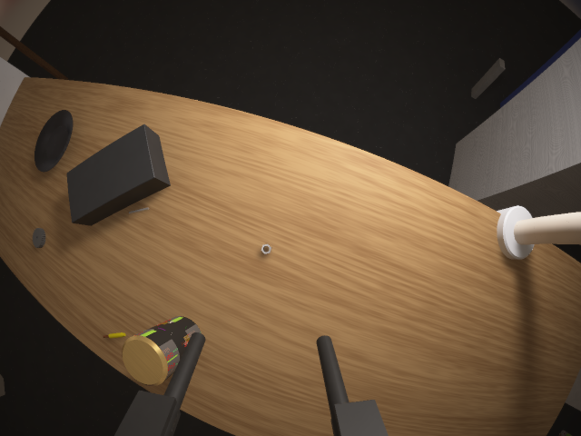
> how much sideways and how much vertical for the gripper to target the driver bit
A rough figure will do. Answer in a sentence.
For a straight-on approach to the driver bit, shift the end effector 8 inches to the left and 2 inches up.
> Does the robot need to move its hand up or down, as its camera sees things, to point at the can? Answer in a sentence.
Seen from the hand camera, aiming at the can calls for a shift down.
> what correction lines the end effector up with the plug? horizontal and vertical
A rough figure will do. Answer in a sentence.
The gripper is lined up with the plug once it moves 11 inches to the left and 6 inches down.
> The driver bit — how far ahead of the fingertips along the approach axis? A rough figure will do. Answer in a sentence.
Looking down the gripper's axis, the fingertips are behind the driver bit by 10 inches.
